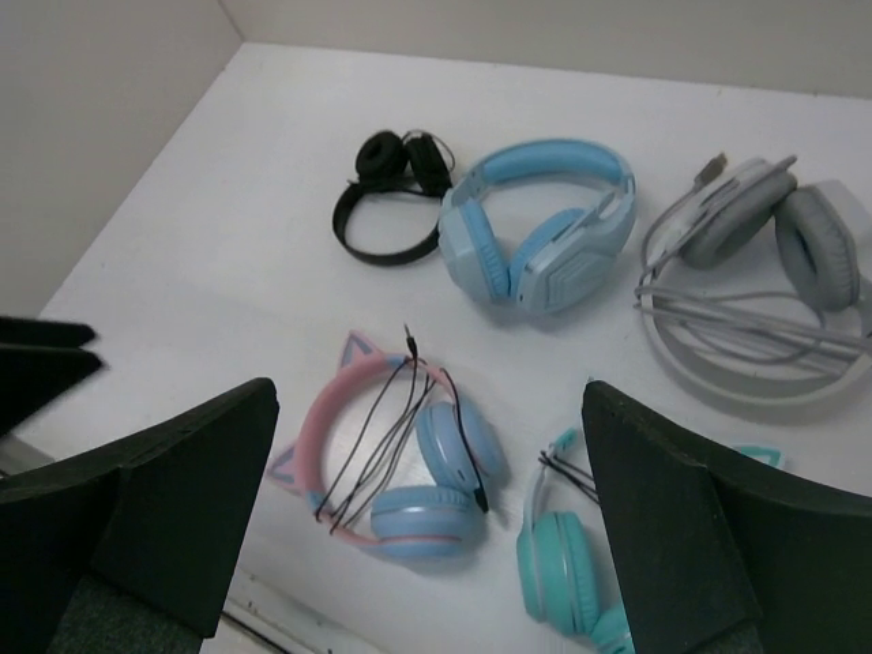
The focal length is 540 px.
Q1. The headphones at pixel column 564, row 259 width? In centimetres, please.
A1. Somewhere near 18 cm.

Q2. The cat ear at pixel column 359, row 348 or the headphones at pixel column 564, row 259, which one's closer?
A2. The closer one is the headphones.

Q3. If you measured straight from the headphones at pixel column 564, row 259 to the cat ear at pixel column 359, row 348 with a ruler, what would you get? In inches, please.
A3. They're about 10 in apart.

